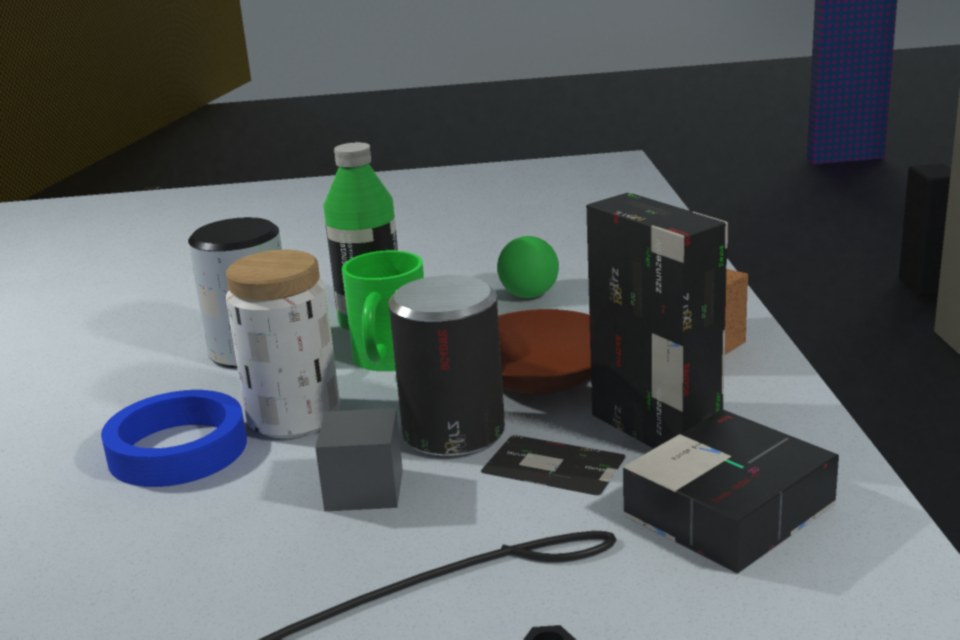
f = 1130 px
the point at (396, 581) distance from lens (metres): 0.66
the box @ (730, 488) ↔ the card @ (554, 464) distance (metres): 0.14
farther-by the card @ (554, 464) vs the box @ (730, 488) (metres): 0.11
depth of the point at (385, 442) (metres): 0.71
